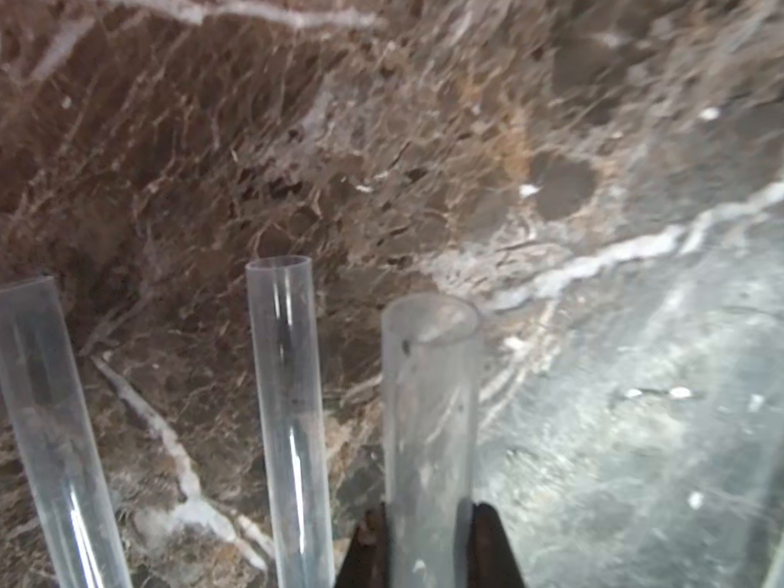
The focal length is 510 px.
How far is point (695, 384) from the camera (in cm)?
13.4
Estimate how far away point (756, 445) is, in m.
0.136
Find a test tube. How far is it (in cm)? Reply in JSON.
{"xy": [30, 346], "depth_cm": 12.9}
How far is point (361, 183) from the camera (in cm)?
12.6
